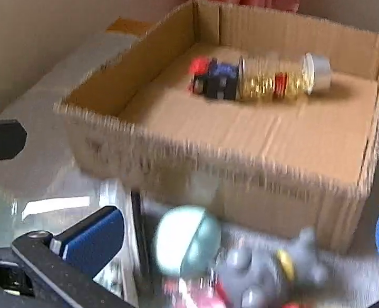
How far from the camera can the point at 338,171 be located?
0.316m

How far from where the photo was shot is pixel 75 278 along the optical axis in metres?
0.076

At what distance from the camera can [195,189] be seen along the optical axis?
29.2cm

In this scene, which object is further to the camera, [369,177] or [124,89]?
[124,89]

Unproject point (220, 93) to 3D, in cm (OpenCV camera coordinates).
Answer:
(3.0, -5.9, 38.4)

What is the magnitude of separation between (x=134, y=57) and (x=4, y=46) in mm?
220

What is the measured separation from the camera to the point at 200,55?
0.467 meters

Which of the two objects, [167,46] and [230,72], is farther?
[167,46]

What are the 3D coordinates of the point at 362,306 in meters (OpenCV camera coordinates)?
(0.118, 0.112, 0.246)

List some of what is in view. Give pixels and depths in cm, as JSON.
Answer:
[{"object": "grey knobbed toy", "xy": [265, 273], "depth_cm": 23.3}, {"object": "small black cube", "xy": [214, 79], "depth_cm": 37.7}, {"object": "open cardboard box", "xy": [244, 166], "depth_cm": 25.2}, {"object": "pale teal-and-white ball", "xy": [186, 239], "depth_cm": 27.8}]

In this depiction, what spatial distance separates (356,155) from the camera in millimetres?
330

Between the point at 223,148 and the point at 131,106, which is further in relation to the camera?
the point at 131,106

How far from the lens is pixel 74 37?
0.601 m

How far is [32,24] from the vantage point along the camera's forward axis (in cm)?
50.9

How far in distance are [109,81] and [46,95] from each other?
5.23 inches

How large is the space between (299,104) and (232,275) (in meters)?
0.212

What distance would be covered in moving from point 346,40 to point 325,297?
0.932 ft

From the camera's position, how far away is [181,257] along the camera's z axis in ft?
0.881
